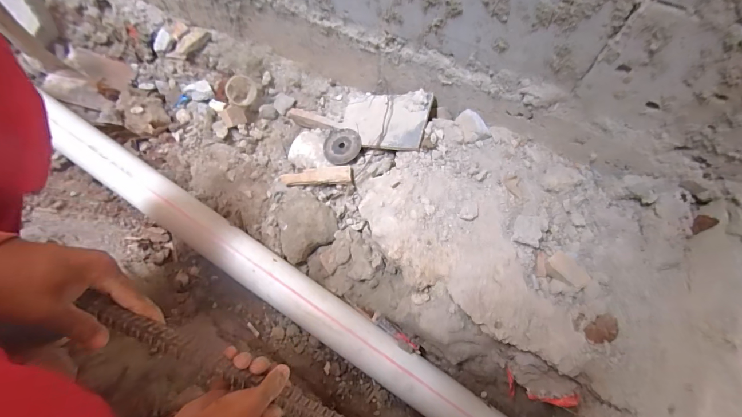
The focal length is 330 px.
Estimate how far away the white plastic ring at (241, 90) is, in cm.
81.6
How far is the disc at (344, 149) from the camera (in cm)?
73.6
